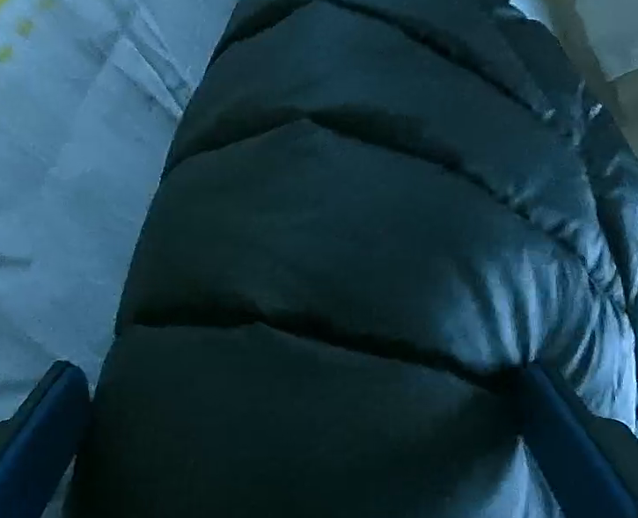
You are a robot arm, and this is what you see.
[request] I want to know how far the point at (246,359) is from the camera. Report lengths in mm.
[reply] Somewhere near 91 mm.
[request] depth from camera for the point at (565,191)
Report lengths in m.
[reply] About 0.123 m from the camera.
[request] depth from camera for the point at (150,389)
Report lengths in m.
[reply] I'd estimate 0.093 m.
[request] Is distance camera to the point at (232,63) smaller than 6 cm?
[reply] Nope.
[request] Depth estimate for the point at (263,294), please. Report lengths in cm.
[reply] Roughly 9.6 cm from the viewpoint.
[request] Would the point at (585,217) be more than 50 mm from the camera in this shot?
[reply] Yep.
